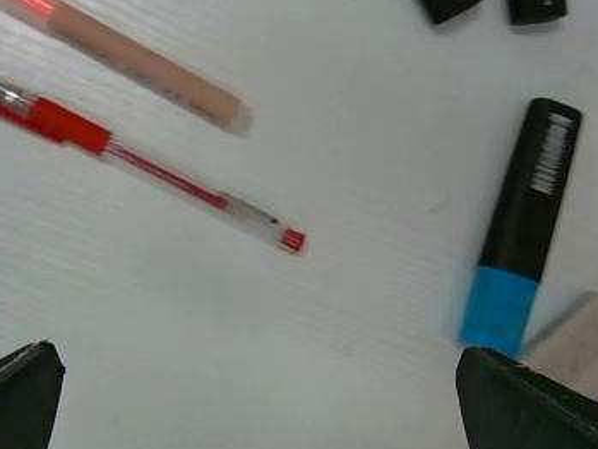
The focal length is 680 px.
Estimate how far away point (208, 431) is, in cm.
26.8
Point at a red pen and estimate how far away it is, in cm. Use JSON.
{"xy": [115, 148], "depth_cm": 25.6}
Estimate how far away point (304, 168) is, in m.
0.268
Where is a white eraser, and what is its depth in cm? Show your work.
Pixel: (569, 329)
Edge pixels: (554, 319), (593, 362)
Size in the image = sqrt((593 - 554)^2 + (362 - 319)^2) = 58 px
True size: about 2.4 cm
Depth = focal length * true size / size in the image = 680 * 2.4 / 58 = 28.1 cm
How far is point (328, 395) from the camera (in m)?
0.274
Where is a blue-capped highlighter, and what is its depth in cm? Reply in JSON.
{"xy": [523, 228], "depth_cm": 26.7}
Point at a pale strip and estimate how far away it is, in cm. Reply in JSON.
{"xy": [98, 40], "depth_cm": 24.7}
